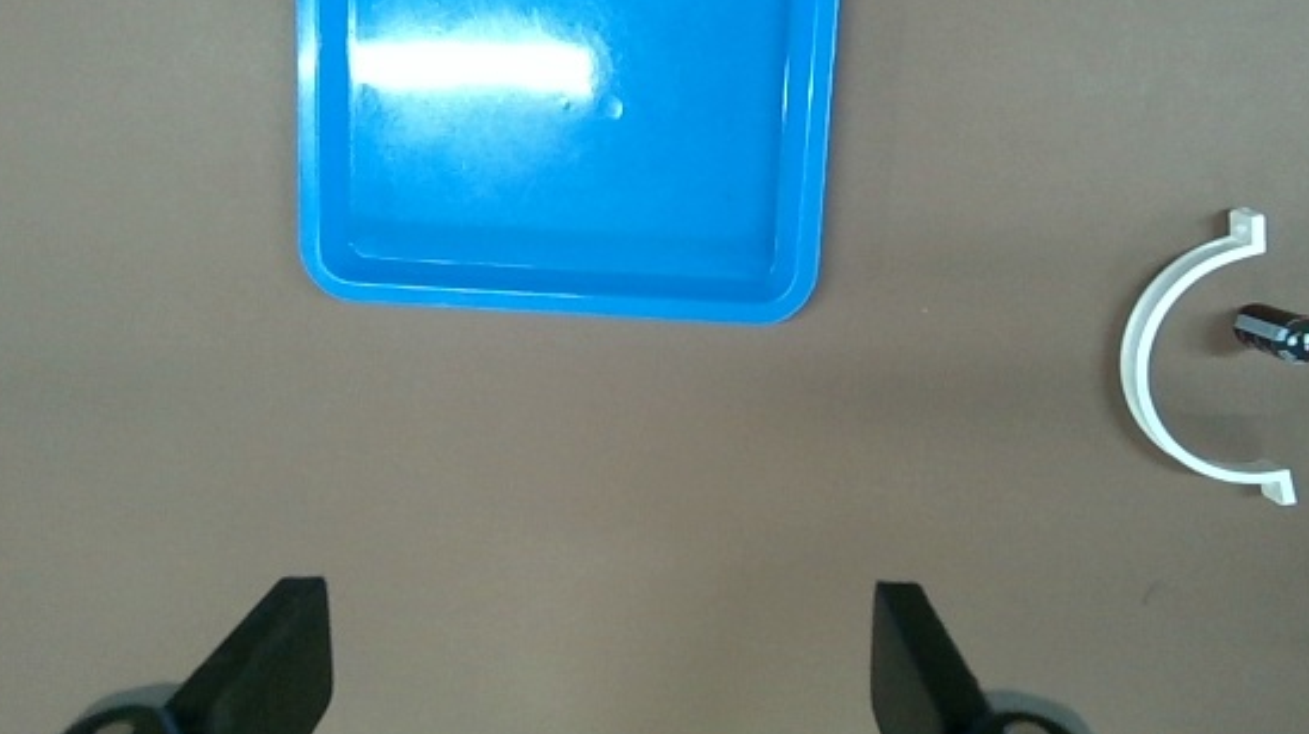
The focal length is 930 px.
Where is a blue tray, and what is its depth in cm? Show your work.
Position in the image: (325, 84)
Edges: (299, 87), (828, 110)
Span in the image = √((828 - 299)² + (110 - 87)²) = 529 px
Physical span ≈ 32.9 cm
Distance = focal length · physical span / span in the image = 930 · 32.9 / 529 = 57.8 cm
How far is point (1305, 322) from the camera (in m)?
0.557
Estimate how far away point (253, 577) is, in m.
0.659
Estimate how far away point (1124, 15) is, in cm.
57.7
